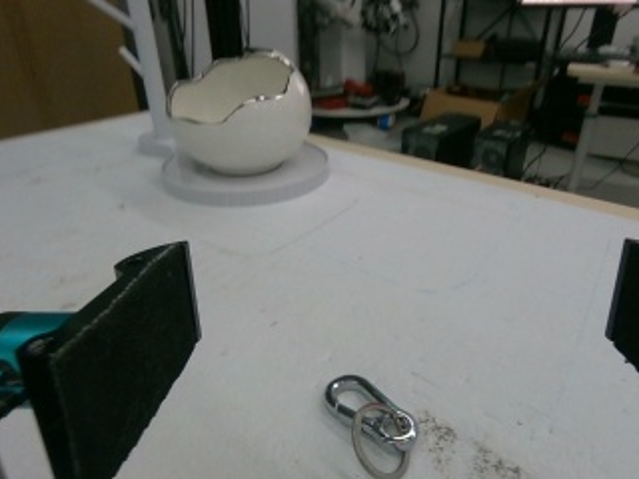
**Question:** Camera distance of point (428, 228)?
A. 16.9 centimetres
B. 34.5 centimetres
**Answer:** B

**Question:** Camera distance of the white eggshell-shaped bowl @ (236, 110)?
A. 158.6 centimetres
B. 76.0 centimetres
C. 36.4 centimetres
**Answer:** C

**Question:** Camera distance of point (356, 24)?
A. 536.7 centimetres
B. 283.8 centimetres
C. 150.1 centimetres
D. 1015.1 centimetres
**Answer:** B

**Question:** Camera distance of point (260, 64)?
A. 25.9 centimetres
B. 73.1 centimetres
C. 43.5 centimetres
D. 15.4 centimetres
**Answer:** C

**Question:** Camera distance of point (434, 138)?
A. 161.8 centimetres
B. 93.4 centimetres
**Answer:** A

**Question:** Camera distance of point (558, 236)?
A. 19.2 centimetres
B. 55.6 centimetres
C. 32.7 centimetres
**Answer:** C

